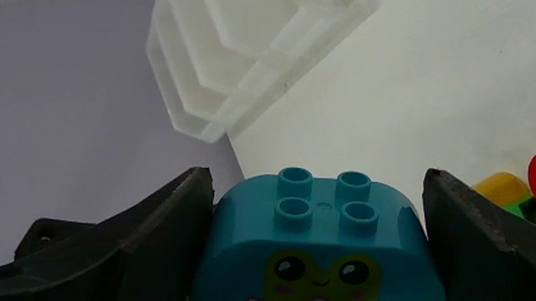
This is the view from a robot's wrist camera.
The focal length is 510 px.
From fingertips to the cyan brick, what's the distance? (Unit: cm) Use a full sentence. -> The distance separating the cyan brick from the fingertips is 4.0 centimetres.
